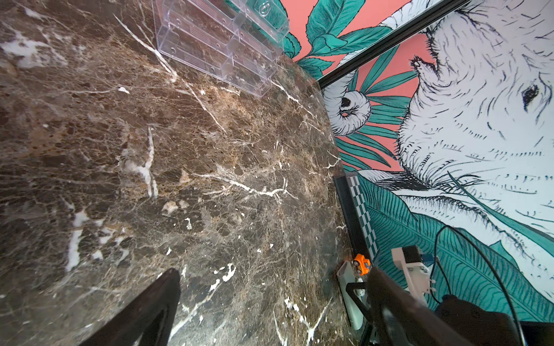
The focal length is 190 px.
How distant is point 211,148 from point 112,277? Use centimetres. Leave out the unit.
16.0
How distant is point 263,87 from point 69,13? Use centimetres. Leave out the unit.
27.2
How distant is point 125,97 from point 360,37? Use centimetres. Leave out the unit.
71.8
Okay, how far behind point 211,148 does point 263,87 sit? Use centimetres. Leave out the unit.
12.7
How much farther into the scene does point 360,37 lie than point 69,13? Use centimetres. Leave out the unit.
46.7
Tell me the distance between the camera and point 125,97. Use centimetres. Leave out the unit.
19.7
Report the depth value at point 112,277. Use centimetres. Leave out the unit.
15.3
Checking: how far is point 192,329 from my camera right now? Use centimetres. Leave out the unit.
18.5
